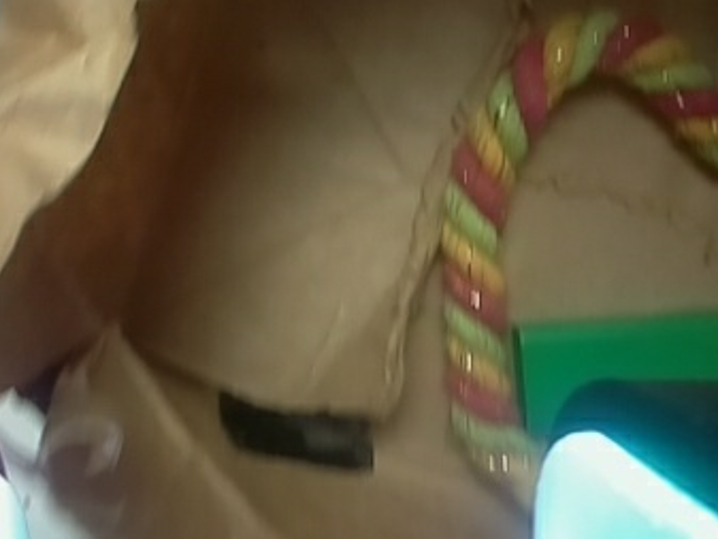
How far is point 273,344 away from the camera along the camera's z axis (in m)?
0.223

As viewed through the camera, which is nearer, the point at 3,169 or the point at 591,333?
the point at 3,169

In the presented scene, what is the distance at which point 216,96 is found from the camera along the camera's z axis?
22.6 centimetres

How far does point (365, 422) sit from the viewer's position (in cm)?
22.4

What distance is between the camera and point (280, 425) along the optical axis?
221 mm

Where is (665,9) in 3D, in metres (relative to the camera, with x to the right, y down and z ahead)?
(0.093, -0.078, 0.218)

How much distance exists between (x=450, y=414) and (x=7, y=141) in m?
0.162

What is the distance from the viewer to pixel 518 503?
0.221 metres

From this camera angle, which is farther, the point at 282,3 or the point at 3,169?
the point at 282,3

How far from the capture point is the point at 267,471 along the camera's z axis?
8.70 inches

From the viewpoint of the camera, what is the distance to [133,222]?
0.733ft

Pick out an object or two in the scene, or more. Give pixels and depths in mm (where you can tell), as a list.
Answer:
- green block (635, 363)
- multicolored rope (497, 182)
- crumpled bag (295, 156): 225 mm

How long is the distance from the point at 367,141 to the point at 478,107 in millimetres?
35

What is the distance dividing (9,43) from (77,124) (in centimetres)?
2.9

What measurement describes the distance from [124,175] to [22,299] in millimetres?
121

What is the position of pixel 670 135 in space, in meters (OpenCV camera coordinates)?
(0.095, -0.041, 0.224)

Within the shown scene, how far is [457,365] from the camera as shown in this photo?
21.6cm

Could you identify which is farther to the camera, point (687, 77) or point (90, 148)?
point (687, 77)
